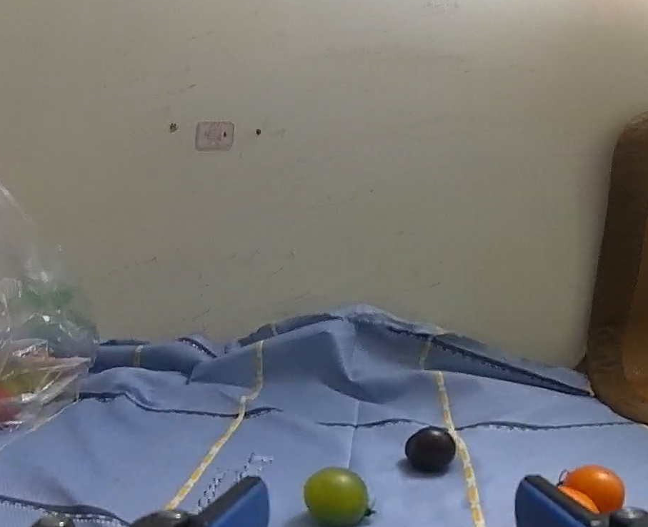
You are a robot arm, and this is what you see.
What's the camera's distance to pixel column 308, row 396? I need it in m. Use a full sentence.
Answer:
Pixel column 308, row 396 has a depth from the camera of 0.415 meters.
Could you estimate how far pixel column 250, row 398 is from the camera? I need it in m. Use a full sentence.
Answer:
Relative to the camera, pixel column 250, row 398 sits at a depth of 0.411 meters.
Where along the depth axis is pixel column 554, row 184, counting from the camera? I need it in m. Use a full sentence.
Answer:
Pixel column 554, row 184 sits 0.453 meters from the camera.
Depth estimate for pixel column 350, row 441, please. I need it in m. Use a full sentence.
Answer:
From the viewpoint of this photo, pixel column 350, row 441 is 0.334 meters away.
